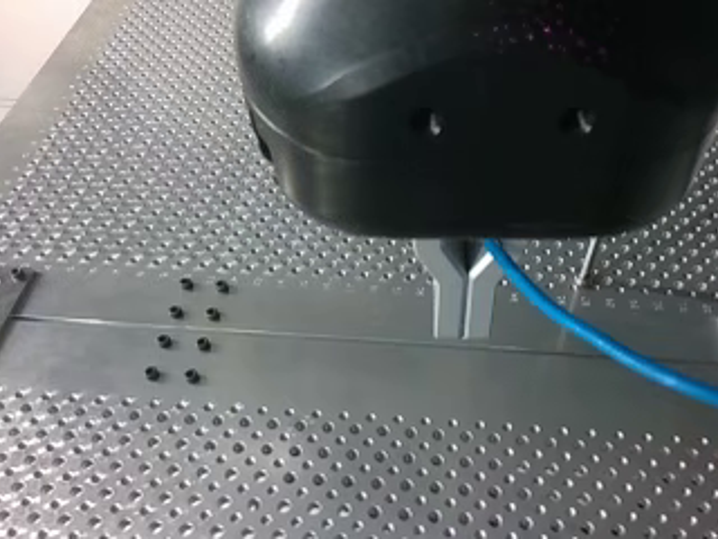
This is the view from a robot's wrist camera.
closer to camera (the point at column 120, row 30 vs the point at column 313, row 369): The point at column 313, row 369.
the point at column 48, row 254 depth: 618 mm.
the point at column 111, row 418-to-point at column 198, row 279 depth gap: 88 mm.
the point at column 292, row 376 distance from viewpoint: 523 mm.
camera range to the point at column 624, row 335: 536 mm.
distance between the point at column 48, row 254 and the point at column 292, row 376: 256 mm.
